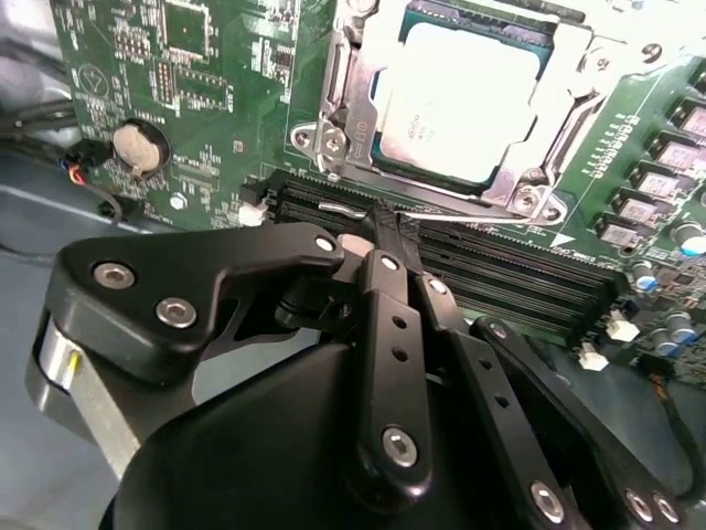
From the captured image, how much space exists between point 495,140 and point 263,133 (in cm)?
8.3

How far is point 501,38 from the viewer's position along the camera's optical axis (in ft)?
0.40

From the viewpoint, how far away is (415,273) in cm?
12.8

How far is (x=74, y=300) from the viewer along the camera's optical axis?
0.07 m

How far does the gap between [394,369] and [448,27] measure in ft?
0.32

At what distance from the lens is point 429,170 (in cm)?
15.2

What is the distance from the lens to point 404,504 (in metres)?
0.06

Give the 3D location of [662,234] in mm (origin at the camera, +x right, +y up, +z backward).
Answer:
(109, 10, -152)

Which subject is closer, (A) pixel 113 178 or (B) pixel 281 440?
(B) pixel 281 440

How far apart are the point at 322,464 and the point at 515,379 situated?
0.06 meters

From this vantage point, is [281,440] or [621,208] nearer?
[281,440]

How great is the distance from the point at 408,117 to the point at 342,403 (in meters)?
0.10

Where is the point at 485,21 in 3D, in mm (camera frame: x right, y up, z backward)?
(37, 67, -120)

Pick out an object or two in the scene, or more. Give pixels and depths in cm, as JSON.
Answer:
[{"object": "silvery cpu cover", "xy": [352, 99], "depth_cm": 14.1}, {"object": "thin silvery locking lever", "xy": [468, 219], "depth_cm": 16.4}, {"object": "coin battery", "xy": [139, 144], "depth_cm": 17.2}]

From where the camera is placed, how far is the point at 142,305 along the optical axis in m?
0.07

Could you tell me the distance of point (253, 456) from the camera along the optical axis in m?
0.06

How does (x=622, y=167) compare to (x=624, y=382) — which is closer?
(x=622, y=167)

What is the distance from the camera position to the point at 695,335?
0.546 ft
